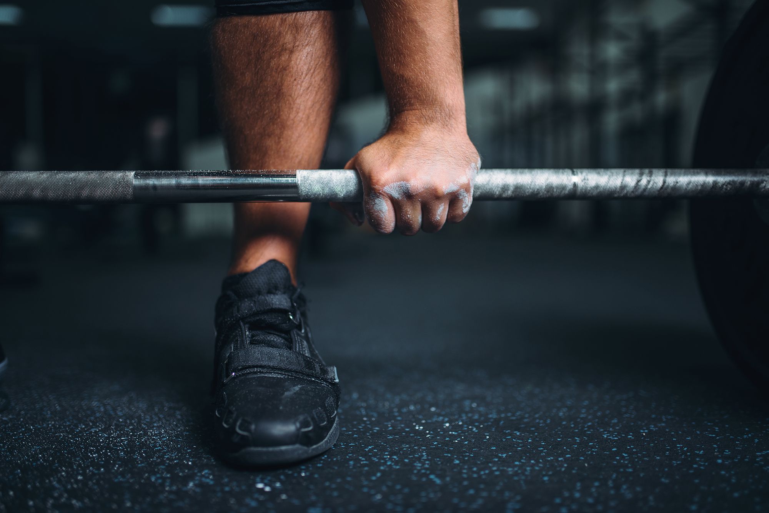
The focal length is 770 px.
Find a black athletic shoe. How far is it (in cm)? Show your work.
Position in the image: (269, 374)
Opposite edges: (255, 269), (281, 463)
Size in pixels = √((281 - 255)² + (463 - 269)²) = 196 px
Physical size ≈ 17.8 cm
Distance from the camera = focal length · physical size / size in pixels = 770 · 17.8 / 196 = 69.9 cm
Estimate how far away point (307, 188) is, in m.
0.716
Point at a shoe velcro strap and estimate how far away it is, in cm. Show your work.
Position in the image: (279, 362)
Opposite edges: (229, 356), (336, 372)
Size in pixels = √((336 - 229)² + (372 - 356)²) = 108 px
Physical size ≈ 10.0 cm
Distance from the camera = focal length · physical size / size in pixels = 770 · 10.0 / 108 = 71.3 cm
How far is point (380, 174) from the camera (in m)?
0.700
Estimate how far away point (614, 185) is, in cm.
76.6
